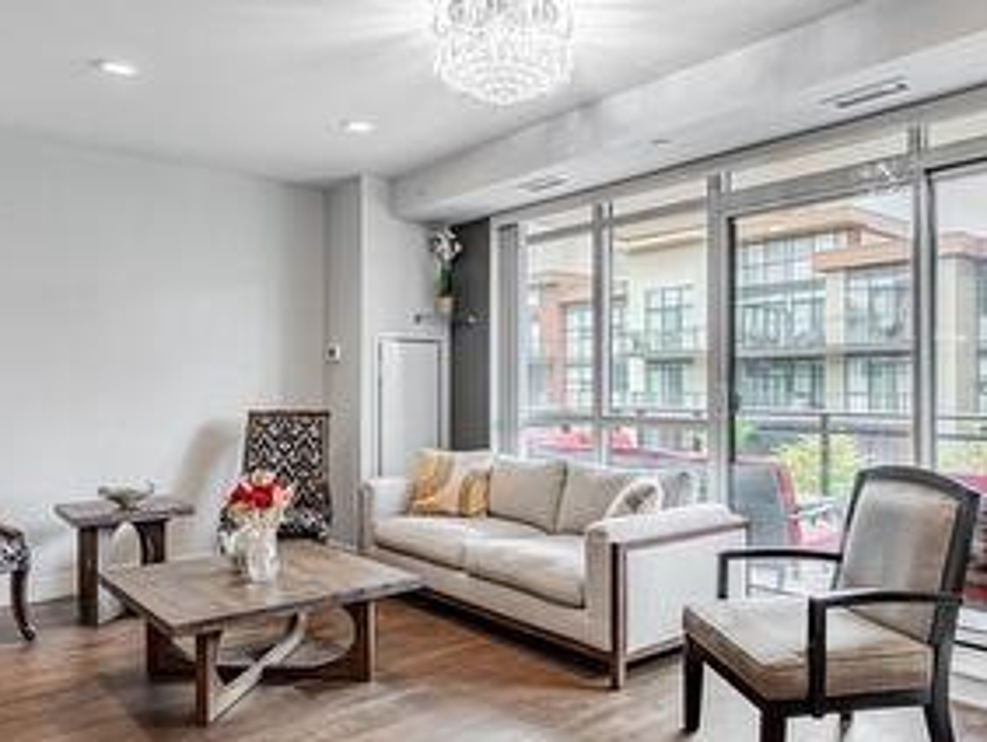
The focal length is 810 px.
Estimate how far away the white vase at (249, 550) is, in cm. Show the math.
Edges: (220, 547), (278, 547)
Physical size ≈ 24.6 cm
Size in pixels = 278 - 220 = 58 px
Distance from the camera = focal length * physical size / size in pixels = 810 * 24.6 / 58 = 343.6 cm
